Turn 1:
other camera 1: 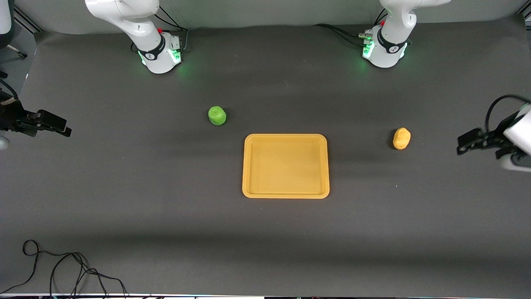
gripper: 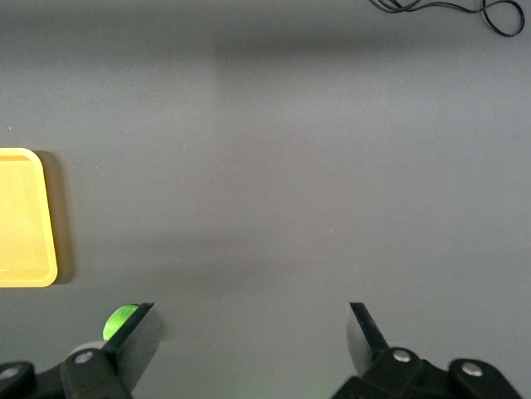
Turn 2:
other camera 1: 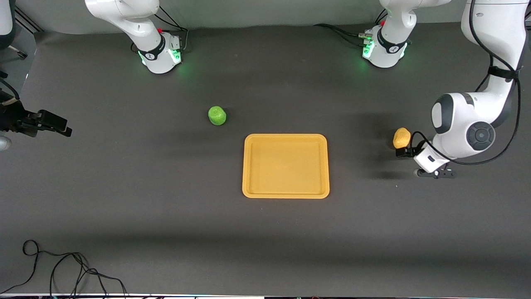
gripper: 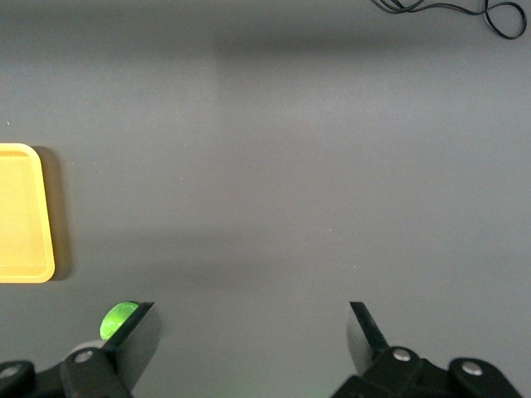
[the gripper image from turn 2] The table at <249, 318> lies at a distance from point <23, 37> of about 66.0 centimeters.
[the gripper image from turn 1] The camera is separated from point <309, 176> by 58.7 centimeters.
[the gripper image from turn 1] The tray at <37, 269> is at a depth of 64.0 centimeters.
